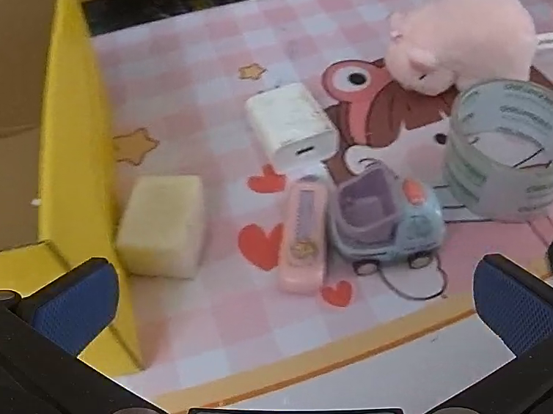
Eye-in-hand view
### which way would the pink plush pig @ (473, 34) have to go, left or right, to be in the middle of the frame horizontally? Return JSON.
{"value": "left"}

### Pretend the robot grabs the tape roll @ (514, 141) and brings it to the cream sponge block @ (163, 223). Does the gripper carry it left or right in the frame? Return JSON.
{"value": "left"}

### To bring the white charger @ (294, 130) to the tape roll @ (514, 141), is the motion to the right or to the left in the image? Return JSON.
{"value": "right"}

